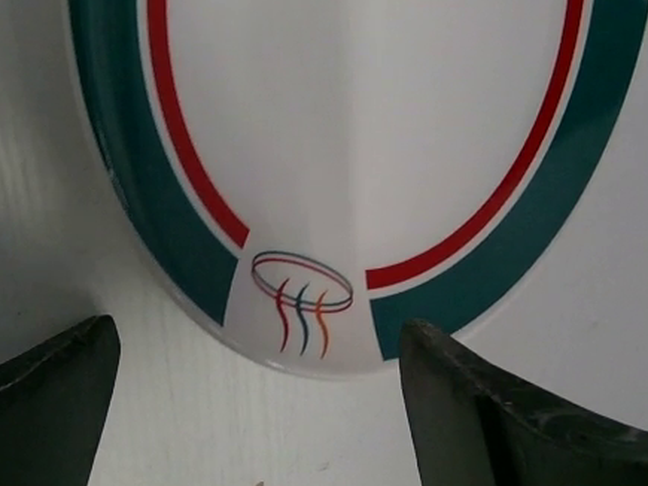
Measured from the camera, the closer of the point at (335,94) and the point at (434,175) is the point at (335,94).
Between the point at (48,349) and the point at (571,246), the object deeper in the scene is the point at (571,246).
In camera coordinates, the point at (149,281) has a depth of 6 in.
